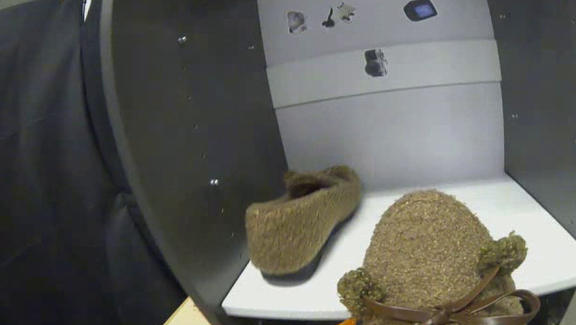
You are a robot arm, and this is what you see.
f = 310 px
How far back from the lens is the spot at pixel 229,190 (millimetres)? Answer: 358 mm
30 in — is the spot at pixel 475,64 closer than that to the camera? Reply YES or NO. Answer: YES
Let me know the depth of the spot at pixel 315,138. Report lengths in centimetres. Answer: 48.7 cm
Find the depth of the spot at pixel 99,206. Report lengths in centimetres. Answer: 90.0 cm
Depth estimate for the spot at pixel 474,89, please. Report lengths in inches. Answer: 15.2 in
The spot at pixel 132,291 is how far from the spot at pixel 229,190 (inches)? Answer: 34.0 in
